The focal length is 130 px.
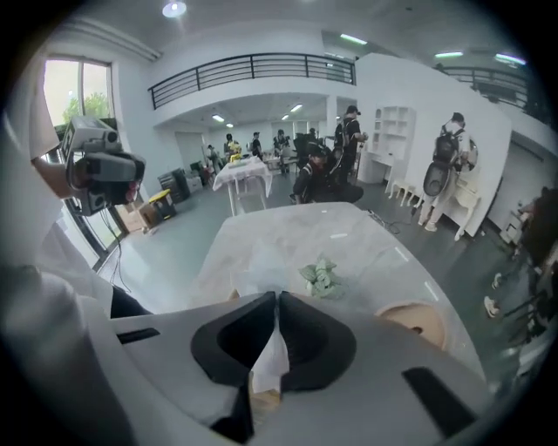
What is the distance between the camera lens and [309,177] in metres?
1.387

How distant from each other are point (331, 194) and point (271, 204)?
119.9 cm

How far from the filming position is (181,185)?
8.921 feet

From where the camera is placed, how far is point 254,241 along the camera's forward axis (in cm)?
43.5

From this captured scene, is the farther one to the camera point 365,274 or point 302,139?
point 302,139

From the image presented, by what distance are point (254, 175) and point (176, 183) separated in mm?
2410

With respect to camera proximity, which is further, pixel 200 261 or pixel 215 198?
pixel 215 198

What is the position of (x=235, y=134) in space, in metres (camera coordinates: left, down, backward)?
(1.892, -3.996, -4.949)

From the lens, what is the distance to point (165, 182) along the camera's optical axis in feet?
7.773

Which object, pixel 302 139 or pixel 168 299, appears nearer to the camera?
pixel 168 299

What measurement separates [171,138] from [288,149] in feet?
12.380

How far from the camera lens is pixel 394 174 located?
2107 mm

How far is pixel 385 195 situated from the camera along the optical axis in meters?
2.238

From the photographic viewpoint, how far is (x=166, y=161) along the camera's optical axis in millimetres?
2977

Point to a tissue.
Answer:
(268,359)

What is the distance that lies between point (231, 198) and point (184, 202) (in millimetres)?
2072

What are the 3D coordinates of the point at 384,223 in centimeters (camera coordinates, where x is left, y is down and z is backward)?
(-155.0, -2.1, -160.1)

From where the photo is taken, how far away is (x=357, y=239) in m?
0.411
